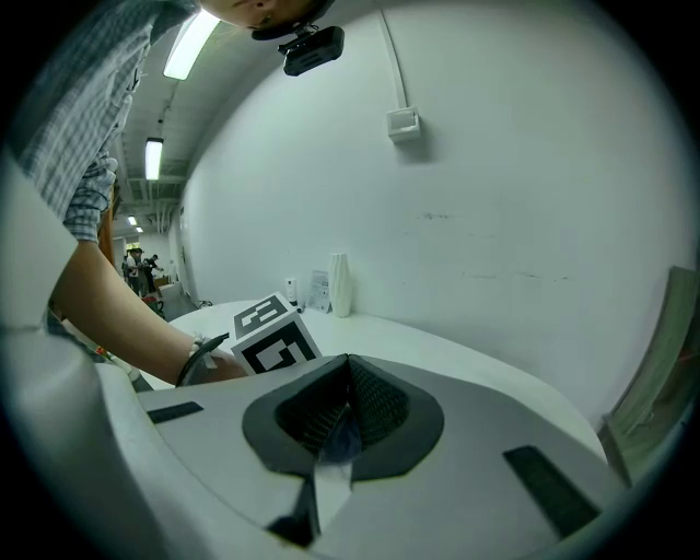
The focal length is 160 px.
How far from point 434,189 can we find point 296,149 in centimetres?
57.8

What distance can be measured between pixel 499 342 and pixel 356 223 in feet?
1.806

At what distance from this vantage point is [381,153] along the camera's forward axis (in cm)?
42.2

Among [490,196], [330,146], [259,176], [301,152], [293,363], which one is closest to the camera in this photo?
[293,363]

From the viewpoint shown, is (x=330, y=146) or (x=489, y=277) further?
(x=330, y=146)

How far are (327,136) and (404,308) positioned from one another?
2.161ft

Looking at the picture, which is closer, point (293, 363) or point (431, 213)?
point (293, 363)

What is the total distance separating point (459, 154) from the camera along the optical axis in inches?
12.56

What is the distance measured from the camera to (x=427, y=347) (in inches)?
14.43

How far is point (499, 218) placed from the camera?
1.007ft

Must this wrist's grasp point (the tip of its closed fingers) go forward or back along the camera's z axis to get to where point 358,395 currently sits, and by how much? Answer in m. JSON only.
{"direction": "back", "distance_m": 0.017}

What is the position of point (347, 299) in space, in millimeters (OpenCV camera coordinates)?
(-10, 72, 529)

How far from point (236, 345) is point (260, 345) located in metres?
0.020

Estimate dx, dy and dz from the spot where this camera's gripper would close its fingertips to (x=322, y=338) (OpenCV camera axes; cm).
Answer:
(-7.0, 11.5, 32.3)

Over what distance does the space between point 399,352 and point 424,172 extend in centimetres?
46.5

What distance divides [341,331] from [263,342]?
1.171 feet

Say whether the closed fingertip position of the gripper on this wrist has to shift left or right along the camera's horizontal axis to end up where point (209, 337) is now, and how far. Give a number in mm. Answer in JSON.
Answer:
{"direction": "left", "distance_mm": 428}

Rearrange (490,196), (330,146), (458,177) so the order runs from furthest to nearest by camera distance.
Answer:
(330,146), (458,177), (490,196)

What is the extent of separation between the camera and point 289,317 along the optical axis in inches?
5.33

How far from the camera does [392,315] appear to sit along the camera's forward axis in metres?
0.502

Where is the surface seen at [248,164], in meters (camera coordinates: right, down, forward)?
(-0.607, -0.671, 0.783)

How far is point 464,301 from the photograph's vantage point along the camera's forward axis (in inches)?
15.20

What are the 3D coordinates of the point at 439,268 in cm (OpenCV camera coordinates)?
(23.6, -2.2, 40.9)

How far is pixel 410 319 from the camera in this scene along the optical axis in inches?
18.60

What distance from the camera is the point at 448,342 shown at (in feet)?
1.221

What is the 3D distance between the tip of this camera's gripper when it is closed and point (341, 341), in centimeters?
32.7
